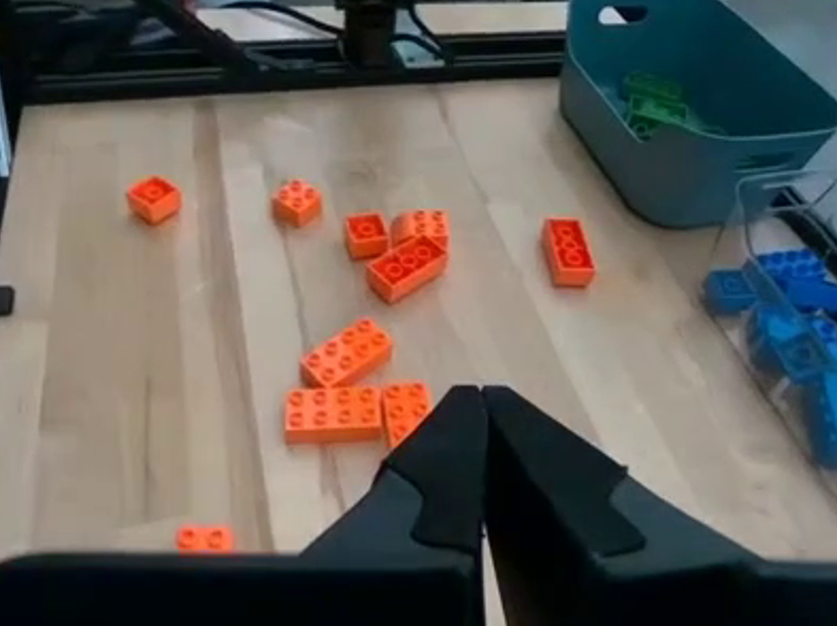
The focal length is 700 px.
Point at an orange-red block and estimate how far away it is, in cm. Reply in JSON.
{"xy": [154, 196], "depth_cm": 58.2}
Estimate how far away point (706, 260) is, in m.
0.639
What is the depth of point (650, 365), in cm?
54.6
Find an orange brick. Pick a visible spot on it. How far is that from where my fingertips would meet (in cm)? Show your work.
Where the fingertips would meet: at (489, 406), depth ≈ 10.9 cm
Orange brick: at (354, 352), depth ≈ 50.1 cm
Ahead = object depth - fingertip depth = 50.1 - 10.9 = 39.2 cm
Right of the fingertips ≈ -5.9 cm
Down from the fingertips ≈ 2.8 cm
Total distance = √(ahead² + right² + down²) = √(39.2² + (-5.9)² + 2.8²) = 39.7 cm
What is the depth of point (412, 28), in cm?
82.8
